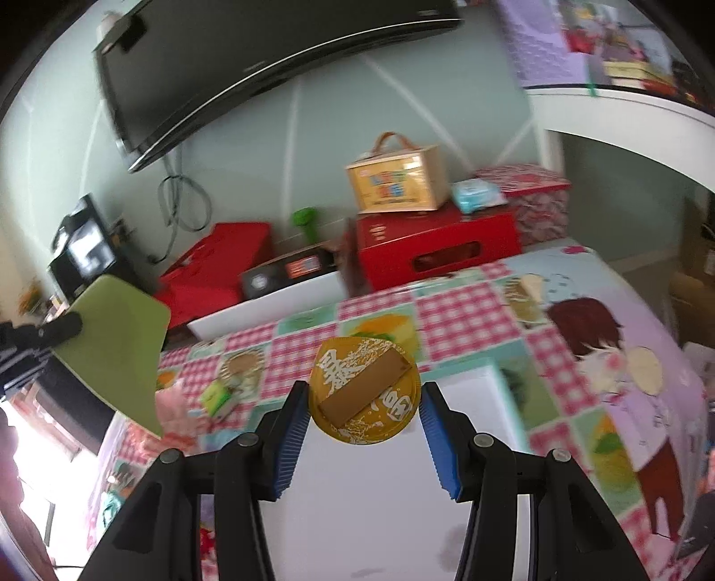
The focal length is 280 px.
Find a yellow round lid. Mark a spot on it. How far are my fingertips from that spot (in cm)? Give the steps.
Where the fingertips would meet: pixel (364, 390), depth ~ 12.9 cm
Yellow round lid: pixel (341, 358), depth ~ 11.6 cm
Forward = object depth - fingertip depth = 11.6 - 12.9 = -1.3 cm
Right of the fingertips ~ -1.0 cm
Down from the fingertips ~ -1.8 cm
Distance = sqrt(forward**2 + right**2 + down**2) = sqrt((-1.3)**2 + (-1.0)**2 + (-1.8)**2) = 2.4 cm
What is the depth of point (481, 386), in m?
0.26
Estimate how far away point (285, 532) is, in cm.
20.0
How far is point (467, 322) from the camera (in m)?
0.34
